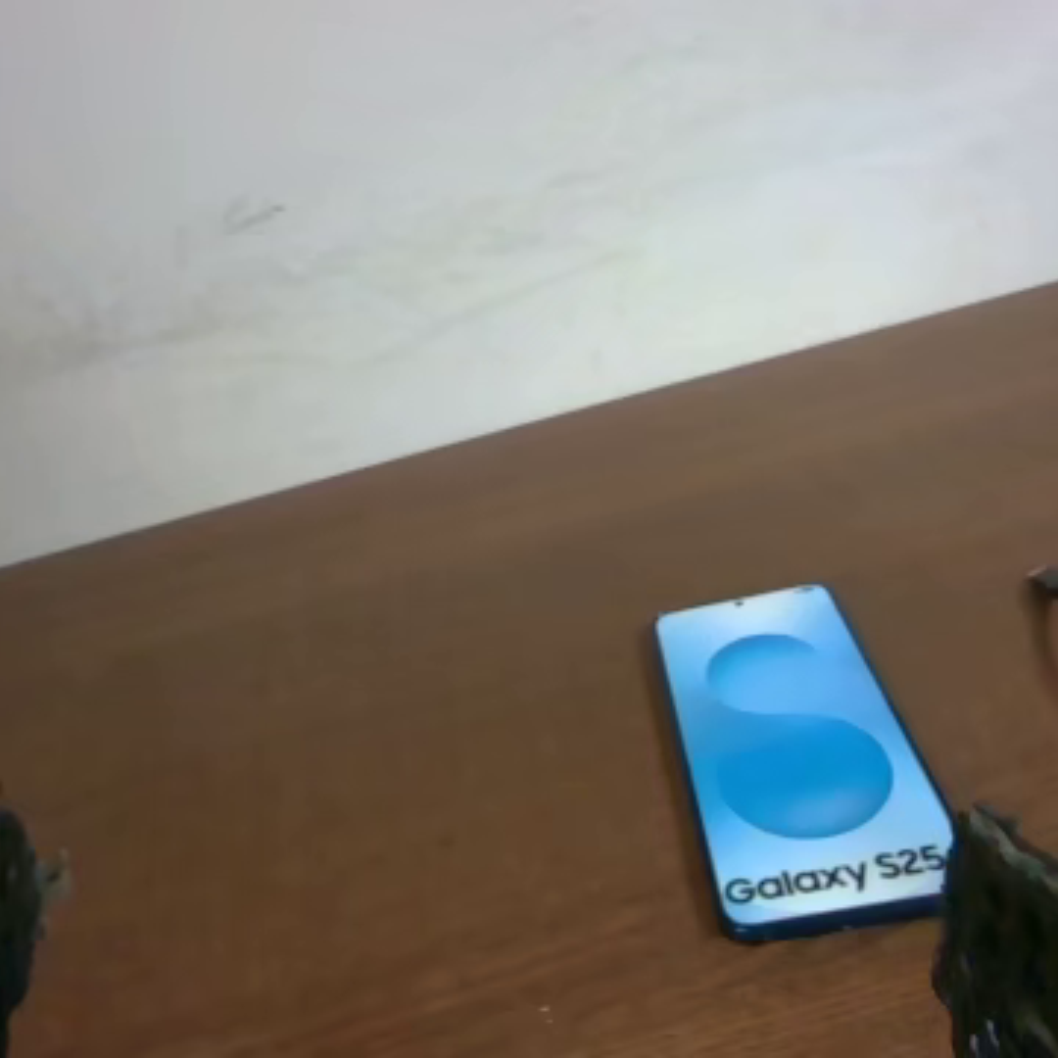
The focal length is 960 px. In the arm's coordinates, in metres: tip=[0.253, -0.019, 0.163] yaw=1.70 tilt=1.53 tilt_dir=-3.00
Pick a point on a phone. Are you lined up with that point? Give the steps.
Phone: at (821, 809)
Spot straight below the gripper: below the picture
Offset right in the picture ≈ 0.062 m
Offset up in the picture ≈ 0.155 m
Picture right, in the arm's axes = (cos(yaw), sin(yaw)) = (cos(1.70), sin(1.70)) = (-0.129, 0.992)
Picture up, in the arm's axes = (-sin(yaw), cos(yaw)) = (-0.992, -0.129)
Move = offset right × picture right + offset up × picture up = 0.062 × (-0.129, 0.992) + 0.155 × (-0.992, -0.129) = (-0.162, 0.042) m
Target = tip + move = (0.253, -0.019) + (-0.162, 0.042) = (0.091, 0.023) m
Distance to move = √((-0.162)² + 0.042²) = 0.167 m
Lined up (within 0.02 m)? 0.167 ≥ 0.02, so no
